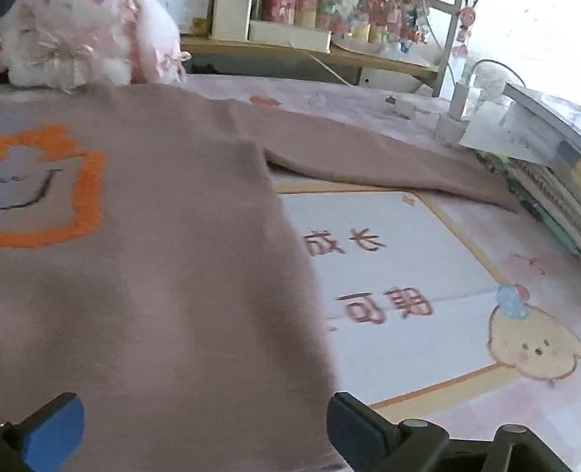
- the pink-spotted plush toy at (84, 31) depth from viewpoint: 0.44 m
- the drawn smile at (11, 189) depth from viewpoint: 0.28 m
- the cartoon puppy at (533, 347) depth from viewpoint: 0.27 m
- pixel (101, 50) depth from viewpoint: 0.45 m
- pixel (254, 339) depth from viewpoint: 0.22 m
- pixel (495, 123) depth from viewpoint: 0.49 m
